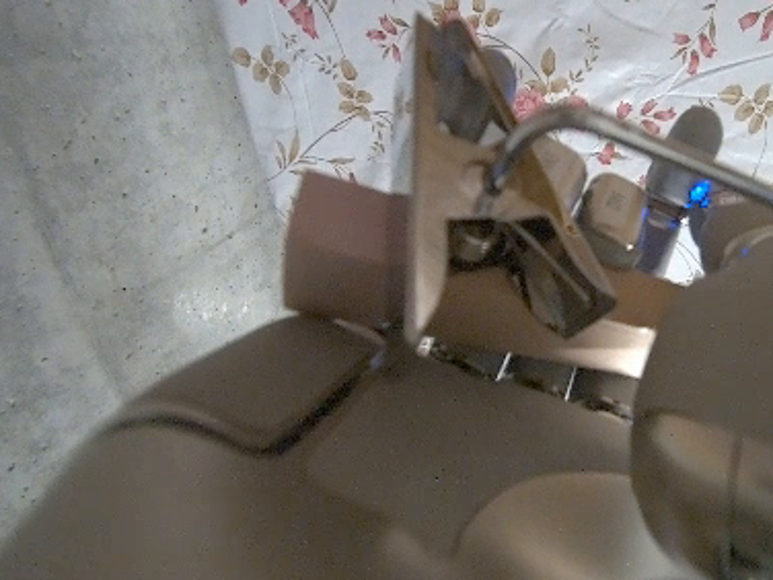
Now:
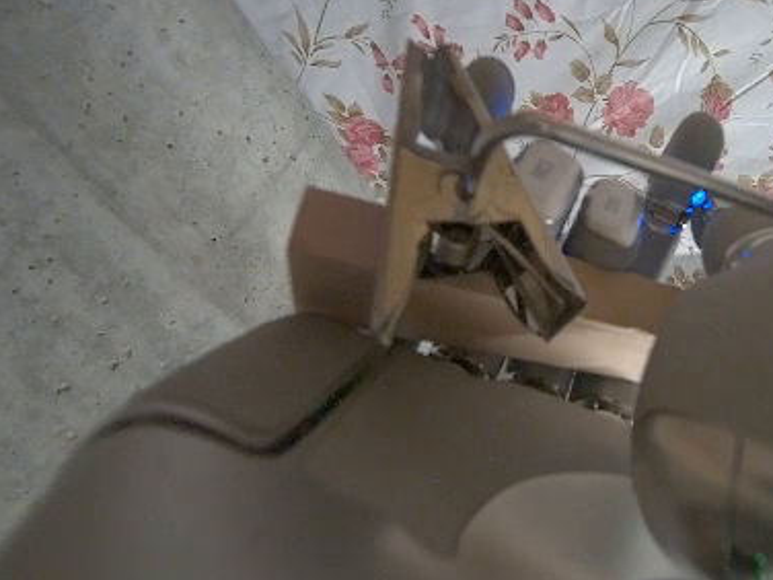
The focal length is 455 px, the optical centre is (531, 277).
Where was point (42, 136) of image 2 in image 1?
[13, 154]
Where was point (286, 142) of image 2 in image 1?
[229, 221]
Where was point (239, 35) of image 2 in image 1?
[225, 126]
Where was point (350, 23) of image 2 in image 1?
[336, 154]
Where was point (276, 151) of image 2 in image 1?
[217, 226]
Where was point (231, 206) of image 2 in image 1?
[155, 263]
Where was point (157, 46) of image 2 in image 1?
[152, 114]
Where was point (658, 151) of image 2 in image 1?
hidden
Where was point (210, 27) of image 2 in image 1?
[204, 113]
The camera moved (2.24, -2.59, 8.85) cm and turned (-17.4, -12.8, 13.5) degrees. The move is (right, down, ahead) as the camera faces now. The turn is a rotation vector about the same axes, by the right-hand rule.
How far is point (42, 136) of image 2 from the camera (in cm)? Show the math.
Match in image 1: (13, 154)
Lens distortion: small, but non-square pixels can throw off triangulation
Estimated depth ≈ 40.6 cm
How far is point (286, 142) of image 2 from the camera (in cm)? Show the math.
Match in image 1: (229, 221)
Lens distortion: small, but non-square pixels can throw off triangulation
Estimated depth ≈ 66.9 cm
